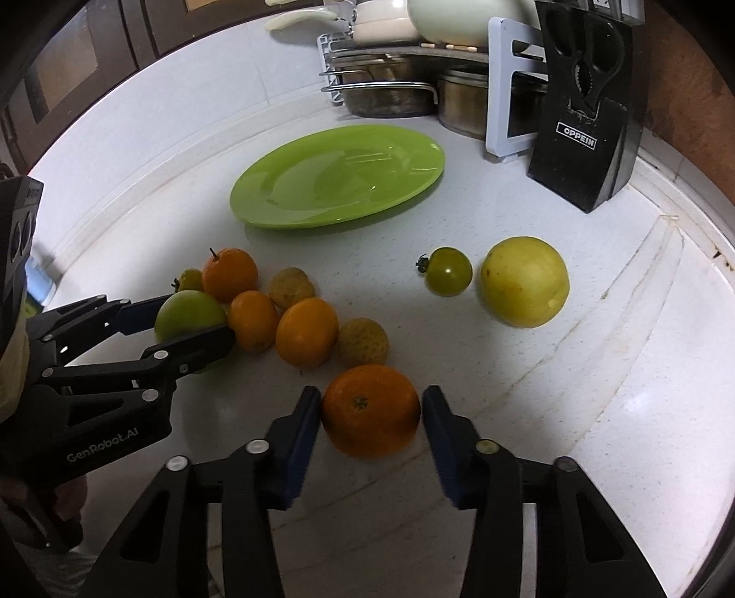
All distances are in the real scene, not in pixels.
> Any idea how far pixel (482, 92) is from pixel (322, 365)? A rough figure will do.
Around 351 mm
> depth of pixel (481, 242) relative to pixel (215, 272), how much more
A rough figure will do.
Around 29 mm
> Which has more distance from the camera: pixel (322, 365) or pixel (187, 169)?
Pixel (187, 169)
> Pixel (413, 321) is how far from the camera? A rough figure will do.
Around 164 mm
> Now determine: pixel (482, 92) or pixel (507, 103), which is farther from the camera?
Pixel (482, 92)
